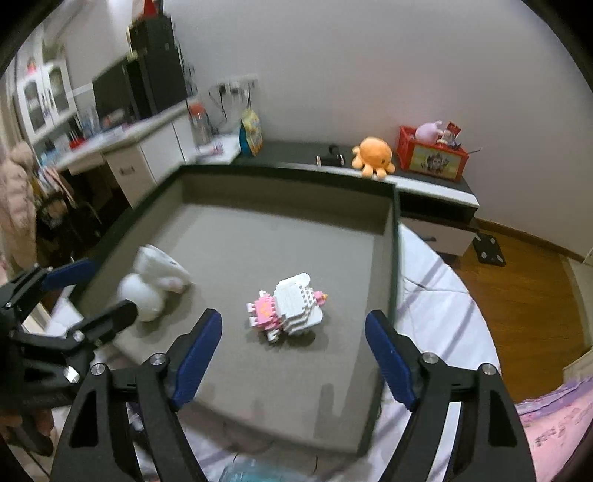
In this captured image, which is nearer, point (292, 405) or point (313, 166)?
point (292, 405)

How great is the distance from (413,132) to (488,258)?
88.3cm

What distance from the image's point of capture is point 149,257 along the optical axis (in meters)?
0.170

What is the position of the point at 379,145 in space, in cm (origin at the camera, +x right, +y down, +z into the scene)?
(36.5, -45.0, 82.5)

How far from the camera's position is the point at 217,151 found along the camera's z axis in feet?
3.323

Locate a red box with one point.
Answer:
(431, 154)

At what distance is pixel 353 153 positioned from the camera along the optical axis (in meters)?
0.999

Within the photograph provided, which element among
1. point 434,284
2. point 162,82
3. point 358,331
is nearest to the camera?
point 358,331

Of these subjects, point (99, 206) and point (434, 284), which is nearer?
point (434, 284)

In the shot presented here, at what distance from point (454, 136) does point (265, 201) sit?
115.5 centimetres

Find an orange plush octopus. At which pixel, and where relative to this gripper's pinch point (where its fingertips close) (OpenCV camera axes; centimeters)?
[372,156], offset (33.4, -44.1, 71.7)

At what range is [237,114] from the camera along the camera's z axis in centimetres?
107.5

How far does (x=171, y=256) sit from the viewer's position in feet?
0.787

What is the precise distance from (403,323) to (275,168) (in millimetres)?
208

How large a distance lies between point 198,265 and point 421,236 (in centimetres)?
102.8

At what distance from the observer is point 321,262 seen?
0.223m

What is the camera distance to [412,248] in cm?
22.8

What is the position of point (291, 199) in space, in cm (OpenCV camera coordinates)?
(-0.1, -6.3, 26.3)

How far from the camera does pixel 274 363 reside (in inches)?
6.35

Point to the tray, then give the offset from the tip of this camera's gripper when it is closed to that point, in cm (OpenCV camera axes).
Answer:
(259,230), offset (-3.8, -6.3, 12.9)
